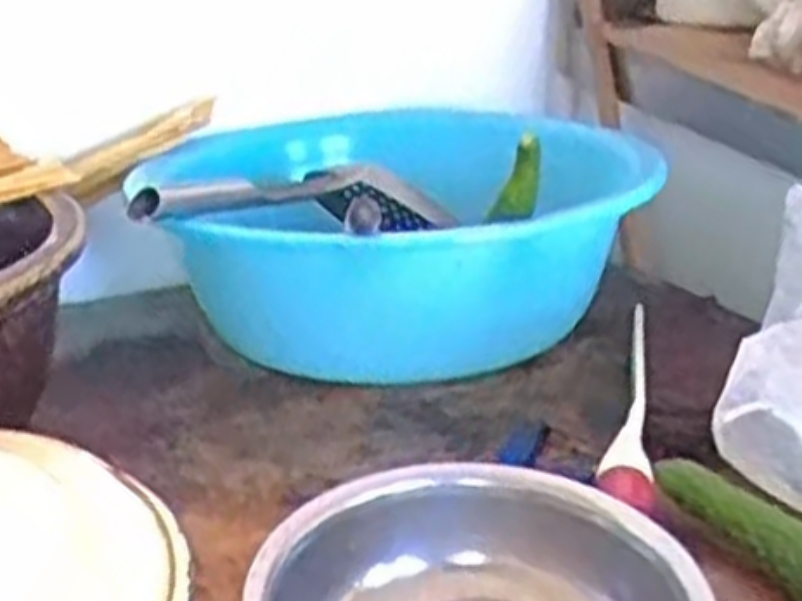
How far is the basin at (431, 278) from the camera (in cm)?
102.6
